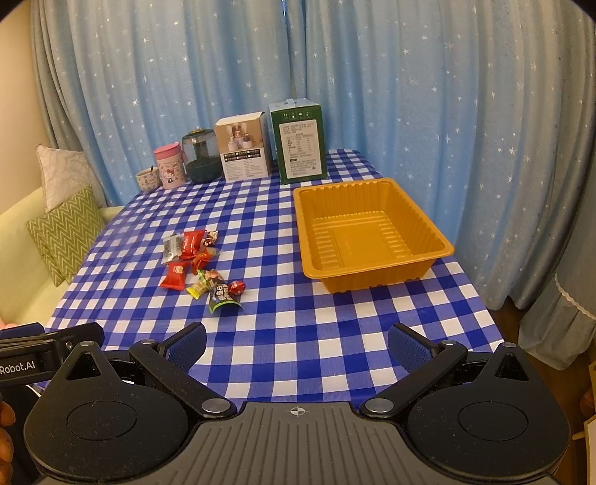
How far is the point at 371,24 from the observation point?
0.668 m

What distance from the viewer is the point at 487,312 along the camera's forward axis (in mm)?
333

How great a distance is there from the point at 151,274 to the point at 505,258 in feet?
4.377

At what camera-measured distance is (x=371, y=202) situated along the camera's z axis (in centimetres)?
57.3

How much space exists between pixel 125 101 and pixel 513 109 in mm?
1617

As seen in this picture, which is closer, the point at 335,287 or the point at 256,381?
the point at 256,381

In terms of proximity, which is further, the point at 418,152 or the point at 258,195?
the point at 418,152

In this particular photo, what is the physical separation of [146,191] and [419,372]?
39.97 inches

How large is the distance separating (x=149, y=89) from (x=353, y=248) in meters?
1.142

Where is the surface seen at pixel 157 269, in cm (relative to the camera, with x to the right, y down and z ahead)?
(-28.0, 2.3, 50.9)

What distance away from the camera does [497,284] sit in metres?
1.094

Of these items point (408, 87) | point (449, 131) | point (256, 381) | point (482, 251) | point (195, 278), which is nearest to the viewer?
point (256, 381)

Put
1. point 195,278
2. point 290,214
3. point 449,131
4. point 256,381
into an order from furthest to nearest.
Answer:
point 449,131
point 290,214
point 195,278
point 256,381

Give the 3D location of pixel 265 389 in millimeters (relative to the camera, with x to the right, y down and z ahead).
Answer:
(-37, 153, 301)

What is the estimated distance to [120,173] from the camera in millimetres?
1268

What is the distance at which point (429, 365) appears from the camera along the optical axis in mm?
72

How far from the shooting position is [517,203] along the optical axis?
0.855 m

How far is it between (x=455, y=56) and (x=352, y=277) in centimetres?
92.5

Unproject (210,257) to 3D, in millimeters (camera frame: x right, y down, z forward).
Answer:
(-159, -2, 497)

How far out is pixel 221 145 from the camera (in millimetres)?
750

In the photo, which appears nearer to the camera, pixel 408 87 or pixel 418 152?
pixel 408 87

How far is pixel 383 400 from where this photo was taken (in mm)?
58

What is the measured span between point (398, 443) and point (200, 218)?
670 mm
